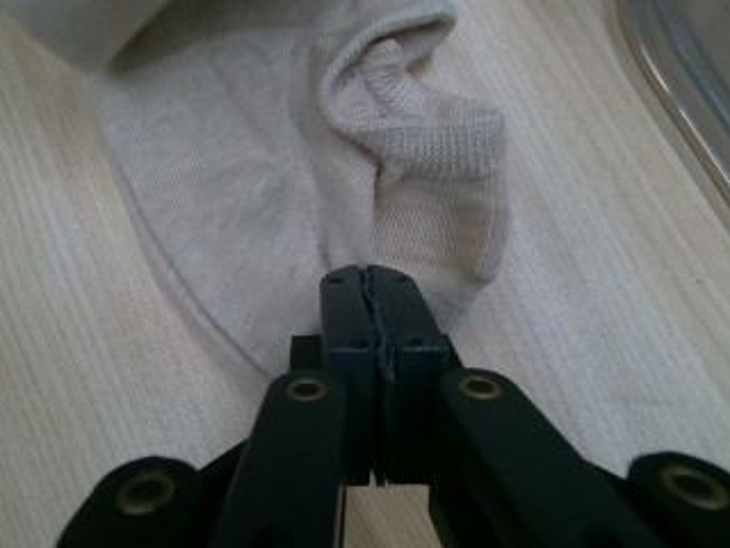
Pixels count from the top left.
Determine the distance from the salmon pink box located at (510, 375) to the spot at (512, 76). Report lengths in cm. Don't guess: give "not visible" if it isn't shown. not visible
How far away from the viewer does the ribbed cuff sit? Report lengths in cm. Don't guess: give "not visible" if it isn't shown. The ribbed cuff sits about 10.0 centimetres away.
